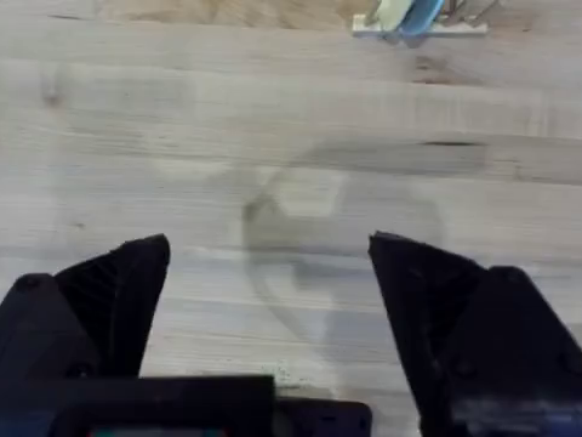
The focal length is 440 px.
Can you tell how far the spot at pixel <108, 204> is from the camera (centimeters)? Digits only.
45.3

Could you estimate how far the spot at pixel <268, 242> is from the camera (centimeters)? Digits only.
46.1

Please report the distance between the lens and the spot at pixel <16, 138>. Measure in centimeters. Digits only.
44.3

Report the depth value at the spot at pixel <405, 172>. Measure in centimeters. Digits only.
45.8

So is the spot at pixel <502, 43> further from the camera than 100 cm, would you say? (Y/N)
N.

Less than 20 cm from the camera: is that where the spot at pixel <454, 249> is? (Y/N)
N.

